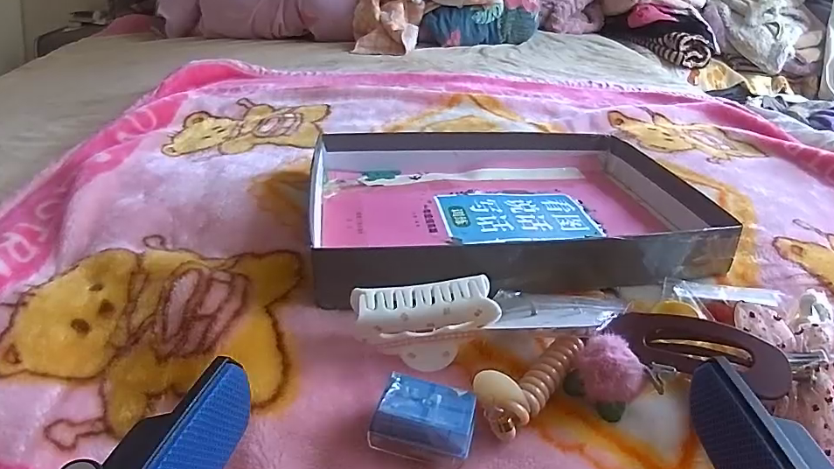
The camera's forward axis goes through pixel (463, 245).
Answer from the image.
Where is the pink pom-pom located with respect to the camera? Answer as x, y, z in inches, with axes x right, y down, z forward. (2.9, 3.1, 9.8)
